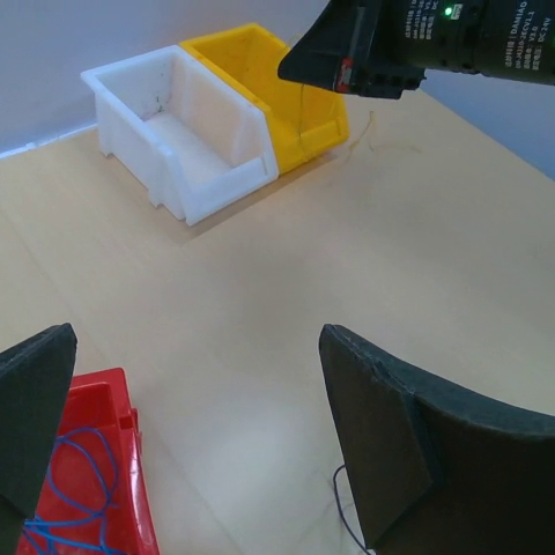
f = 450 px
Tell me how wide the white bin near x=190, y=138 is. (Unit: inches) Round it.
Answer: ~6 inches
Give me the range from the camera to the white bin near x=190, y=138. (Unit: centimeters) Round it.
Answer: ~52 centimeters
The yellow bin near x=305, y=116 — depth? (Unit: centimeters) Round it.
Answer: ~54 centimeters
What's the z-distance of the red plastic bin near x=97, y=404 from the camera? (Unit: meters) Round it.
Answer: ~0.29 meters
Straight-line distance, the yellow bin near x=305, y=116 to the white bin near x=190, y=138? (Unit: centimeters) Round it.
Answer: ~14 centimeters
